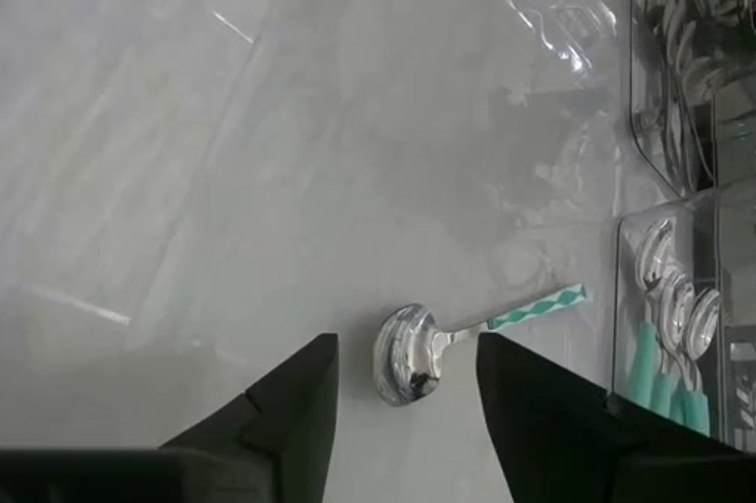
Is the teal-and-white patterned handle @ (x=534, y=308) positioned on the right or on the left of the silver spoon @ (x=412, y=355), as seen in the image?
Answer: Right
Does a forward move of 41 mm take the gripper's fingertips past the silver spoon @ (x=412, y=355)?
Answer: No
